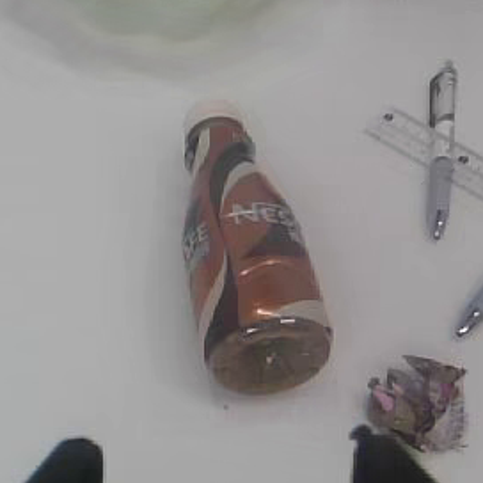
Q: Quick one: depth of the bottle at <254, 290>?
A) 36.6 cm
B) 4.7 cm
C) 18.5 cm
D) 9.3 cm
A: A)
Q: How far does the white cap at <203, 110> lie from the point of view of this shot?
A) 46.3 cm
B) 22.0 cm
A: A)
Q: The bottle at <254, 290> less wide than 10 cm?
A) No
B) Yes
A: B)
